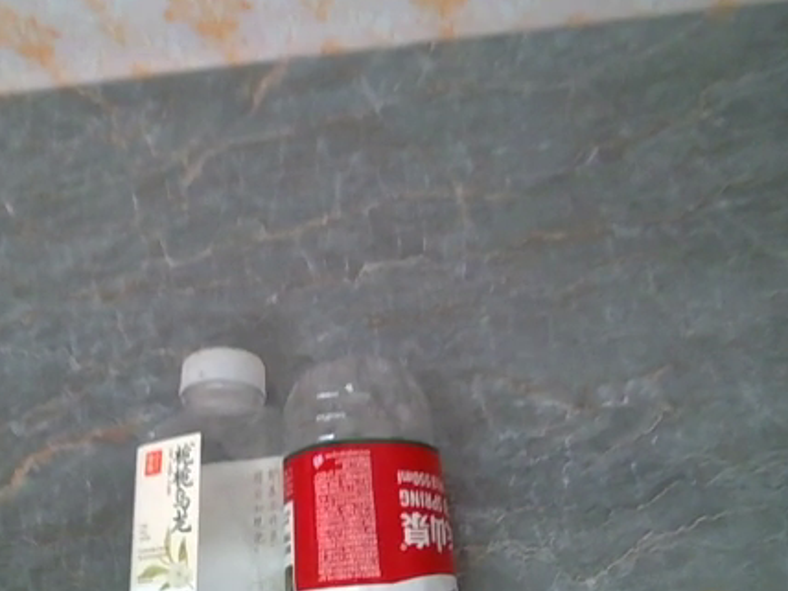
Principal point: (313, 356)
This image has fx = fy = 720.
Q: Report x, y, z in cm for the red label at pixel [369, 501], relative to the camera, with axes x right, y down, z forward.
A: [2.1, 5.4, 26.8]
